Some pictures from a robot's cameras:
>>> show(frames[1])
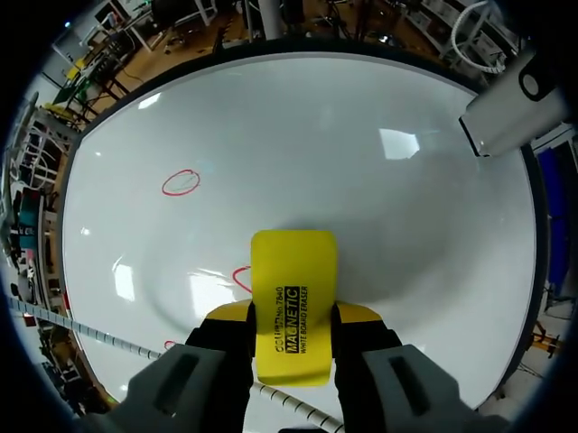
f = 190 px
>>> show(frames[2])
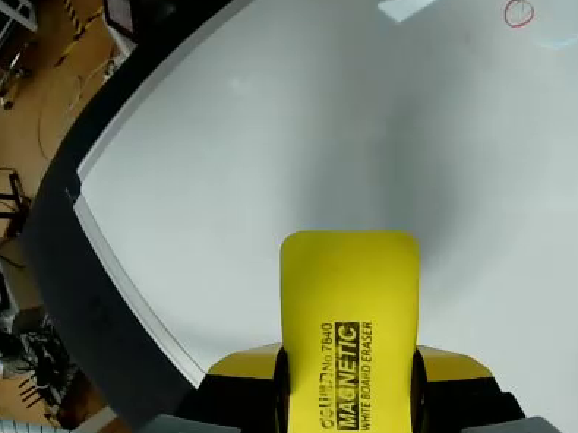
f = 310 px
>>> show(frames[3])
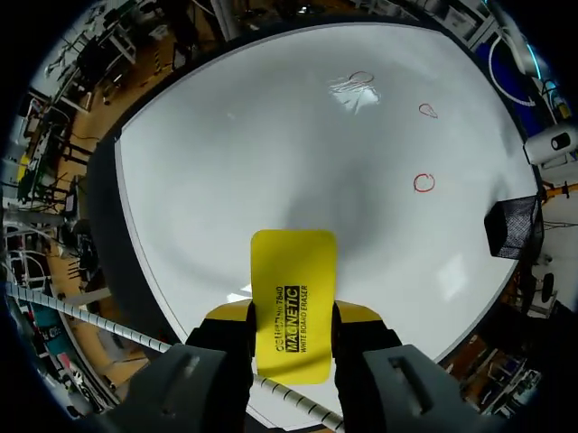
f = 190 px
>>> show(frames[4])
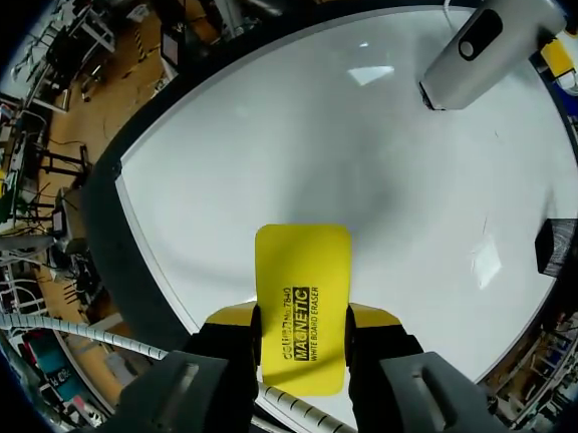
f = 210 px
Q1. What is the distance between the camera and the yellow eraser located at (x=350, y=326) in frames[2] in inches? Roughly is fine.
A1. It's about 4 inches away.

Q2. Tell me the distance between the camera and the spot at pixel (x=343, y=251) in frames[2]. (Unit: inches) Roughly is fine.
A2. Maybe 4 inches.

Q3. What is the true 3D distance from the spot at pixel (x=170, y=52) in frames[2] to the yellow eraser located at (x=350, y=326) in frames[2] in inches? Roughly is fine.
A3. Best guess: 9 inches.

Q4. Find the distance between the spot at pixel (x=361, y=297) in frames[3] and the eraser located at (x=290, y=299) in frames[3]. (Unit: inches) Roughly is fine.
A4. Looks like 5 inches.

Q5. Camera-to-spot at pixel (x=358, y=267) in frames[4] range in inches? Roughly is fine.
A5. Around 7 inches.

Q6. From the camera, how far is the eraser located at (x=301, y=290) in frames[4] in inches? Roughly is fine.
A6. 4 inches or so.

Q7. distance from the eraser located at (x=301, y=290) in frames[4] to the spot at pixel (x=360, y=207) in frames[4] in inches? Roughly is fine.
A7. approx 4 inches

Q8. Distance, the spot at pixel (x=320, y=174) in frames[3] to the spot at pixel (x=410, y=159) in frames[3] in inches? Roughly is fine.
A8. It's about 4 inches.

